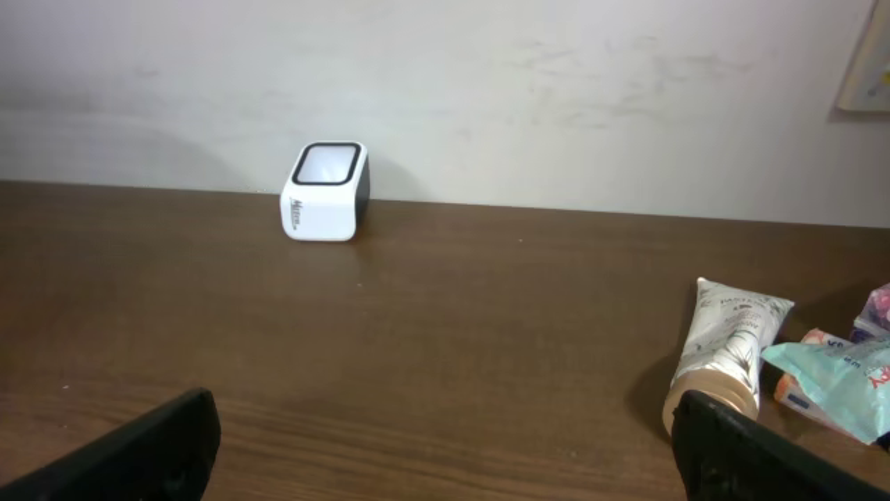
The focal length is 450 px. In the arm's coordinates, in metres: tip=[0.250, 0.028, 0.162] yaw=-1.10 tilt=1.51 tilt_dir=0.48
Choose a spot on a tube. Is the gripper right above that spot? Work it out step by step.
Tube: at (740, 315)
Spot straight below the gripper: below the image
Error right in the image ≈ 0.228 m
Error up in the image ≈ 0.219 m
Image right, in the arm's axes = (cos(yaw), sin(yaw)) = (cos(-1.10), sin(-1.10)) = (0.454, -0.891)
Image up, in the arm's axes = (-sin(yaw), cos(yaw)) = (0.891, 0.454)
Move = error right × image right + error up × image up = 0.228 × (0.454, -0.891) + 0.219 × (0.891, 0.454) = (0.299, -0.104) m
Target = tip + move = (0.250, 0.028) + (0.299, -0.104) = (0.549, -0.076) m
Length of the move = √(0.299² + (-0.104)²) = 0.317 m
Lined up (within 0.02 m)? 0.317 ≥ 0.02, so no
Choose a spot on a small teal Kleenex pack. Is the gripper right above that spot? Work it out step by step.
Small teal Kleenex pack: at (842, 373)
Spot straight below the gripper: below the image
Error right in the image ≈ 0.243 m
Error up in the image ≈ 0.143 m
Image right, in the arm's axes = (cos(yaw), sin(yaw)) = (cos(-1.10), sin(-1.10)) = (0.454, -0.891)
Image up, in the arm's axes = (-sin(yaw), cos(yaw)) = (0.891, 0.454)
Move = error right × image right + error up × image up = 0.243 × (0.454, -0.891) + 0.143 × (0.891, 0.454) = (0.238, -0.152) m
Target = tip + move = (0.250, 0.028) + (0.238, -0.152) = (0.488, -0.124) m
Length of the move = √(0.238² + (-0.152)²) = 0.282 m
Lined up (within 0.02 m)? 0.282 ≥ 0.02, so no
